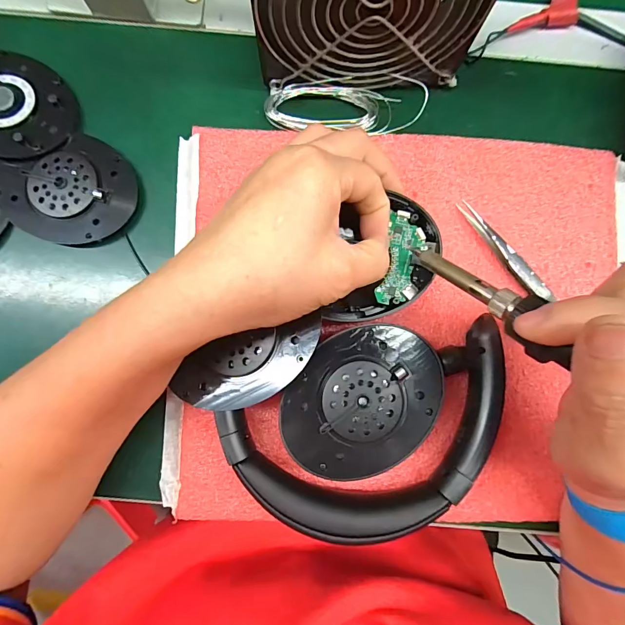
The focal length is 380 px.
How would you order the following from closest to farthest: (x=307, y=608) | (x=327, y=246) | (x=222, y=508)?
(x=327, y=246) < (x=307, y=608) < (x=222, y=508)

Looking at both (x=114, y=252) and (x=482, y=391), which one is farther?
(x=114, y=252)

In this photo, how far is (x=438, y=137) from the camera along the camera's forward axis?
0.782ft

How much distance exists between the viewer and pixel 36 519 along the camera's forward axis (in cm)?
17.9

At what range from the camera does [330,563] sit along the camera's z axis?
0.775 feet

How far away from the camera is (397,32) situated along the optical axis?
0.202 meters

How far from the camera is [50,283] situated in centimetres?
23.6

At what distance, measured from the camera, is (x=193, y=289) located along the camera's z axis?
14.9 centimetres

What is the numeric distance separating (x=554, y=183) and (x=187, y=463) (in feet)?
0.918

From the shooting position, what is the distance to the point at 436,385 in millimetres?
202

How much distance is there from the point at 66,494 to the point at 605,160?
0.357 m

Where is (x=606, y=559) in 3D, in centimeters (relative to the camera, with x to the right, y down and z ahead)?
(14.5, 12.2, 18.8)

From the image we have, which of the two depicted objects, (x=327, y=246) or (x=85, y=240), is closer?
(x=327, y=246)

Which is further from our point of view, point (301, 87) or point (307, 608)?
point (301, 87)

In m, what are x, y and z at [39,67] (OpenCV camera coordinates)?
(-0.174, -0.156, 0.244)

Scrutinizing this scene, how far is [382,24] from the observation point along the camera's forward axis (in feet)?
0.645

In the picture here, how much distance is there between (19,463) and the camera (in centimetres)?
15.9

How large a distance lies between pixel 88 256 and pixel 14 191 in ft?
0.189

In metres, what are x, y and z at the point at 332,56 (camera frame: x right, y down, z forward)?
(0.011, -0.146, 0.218)

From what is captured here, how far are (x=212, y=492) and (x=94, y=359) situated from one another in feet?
0.373

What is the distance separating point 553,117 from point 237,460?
0.291m

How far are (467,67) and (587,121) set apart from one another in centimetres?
8.7

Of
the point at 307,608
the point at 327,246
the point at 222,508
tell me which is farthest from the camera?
the point at 222,508
